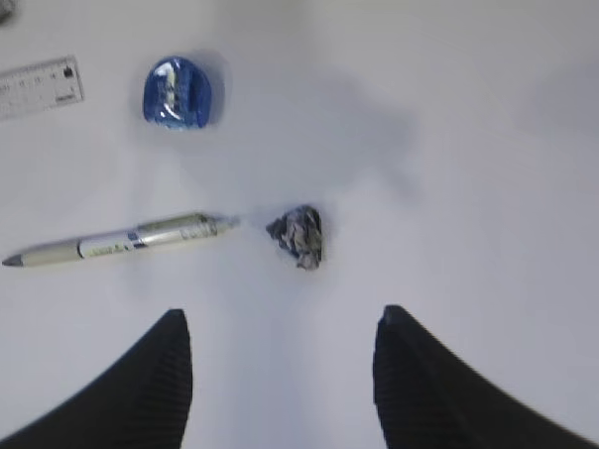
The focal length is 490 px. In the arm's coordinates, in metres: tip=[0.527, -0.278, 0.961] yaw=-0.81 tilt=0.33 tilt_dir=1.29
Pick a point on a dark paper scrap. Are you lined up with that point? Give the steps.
Dark paper scrap: at (298, 234)
Going straight down, the gripper lands at: (321, 226)
Error right in the picture ≈ -0.011 m
Error up in the picture ≈ -0.003 m
Picture right, in the arm's axes = (cos(yaw), sin(yaw)) = (cos(-0.81), sin(-0.81)) = (0.689, -0.724)
Picture up, in the arm's axes = (-sin(yaw), cos(yaw)) = (0.724, 0.689)
Move = error right * picture right + error up * picture up = -0.011 * (0.689, -0.724) + (-0.003) * (0.724, 0.689) = (-0.010, 0.006) m
Target = tip + move = (0.527, -0.278) + (-0.010, 0.006) = (0.517, -0.272) m
Distance to move = sqrt((-0.010)^2 + 0.006^2) = 0.012 m
Lined up (within 0.02 m)? 0.012 < 0.02, so yes
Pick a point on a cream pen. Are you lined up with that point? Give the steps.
Cream pen: at (122, 241)
Going straight down, the gripper lands at: (321, 226)
Error right in the picture ≈ -0.119 m
Error up in the picture ≈ -0.011 m
Picture right, in the arm's axes = (cos(yaw), sin(yaw)) = (cos(-0.81), sin(-0.81)) = (0.689, -0.724)
Picture up, in the arm's axes = (-sin(yaw), cos(yaw)) = (0.724, 0.689)
Move = error right * picture right + error up * picture up = -0.119 * (0.689, -0.724) + (-0.011) * (0.724, 0.689) = (-0.090, 0.079) m
Target = tip + move = (0.527, -0.278) + (-0.090, 0.079) = (0.437, -0.199) m
Distance to move = sqrt((-0.090)^2 + 0.079^2) = 0.120 m
Lined up (within 0.02 m)? 0.120 >= 0.02, so no
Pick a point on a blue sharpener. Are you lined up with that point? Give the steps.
Blue sharpener: at (176, 93)
Going straight down, the gripper lands at: (321, 226)
Error right in the picture ≈ -0.082 m
Error up in the picture ≈ 0.074 m
Picture right, in the arm's axes = (cos(yaw), sin(yaw)) = (cos(-0.81), sin(-0.81)) = (0.689, -0.724)
Picture up, in the arm's axes = (-sin(yaw), cos(yaw)) = (0.724, 0.689)
Move = error right * picture right + error up * picture up = -0.082 * (0.689, -0.724) + 0.074 * (0.724, 0.689) = (-0.003, 0.110) m
Target = tip + move = (0.527, -0.278) + (-0.003, 0.110) = (0.524, -0.168) m
Distance to move = sqrt((-0.003)^2 + 0.110^2) = 0.110 m
Lined up (within 0.02 m)? 0.110 >= 0.02, so no
